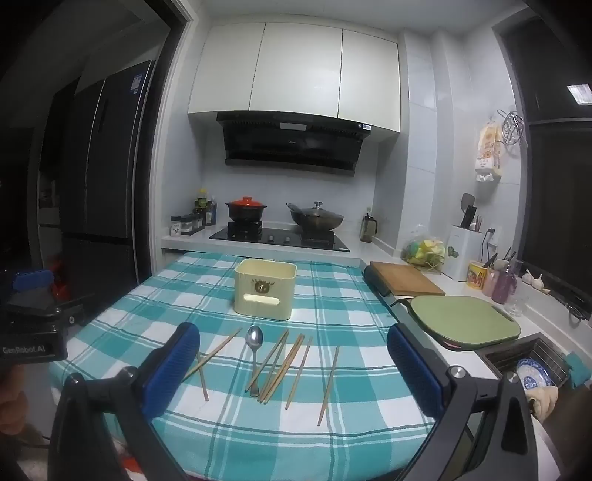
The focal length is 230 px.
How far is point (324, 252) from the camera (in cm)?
111.0
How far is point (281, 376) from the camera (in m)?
0.398
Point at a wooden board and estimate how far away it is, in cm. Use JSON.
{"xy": [403, 279], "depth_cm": 75.7}
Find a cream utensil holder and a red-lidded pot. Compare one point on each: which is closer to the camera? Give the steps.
Cream utensil holder: at (263, 284), depth ≈ 57.3 cm
Red-lidded pot: at (245, 209), depth ≈ 125.0 cm
Depths: 57.3 < 125.0
Answer: cream utensil holder
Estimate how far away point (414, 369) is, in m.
0.082
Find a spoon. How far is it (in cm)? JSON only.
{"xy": [254, 338], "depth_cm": 48.5}
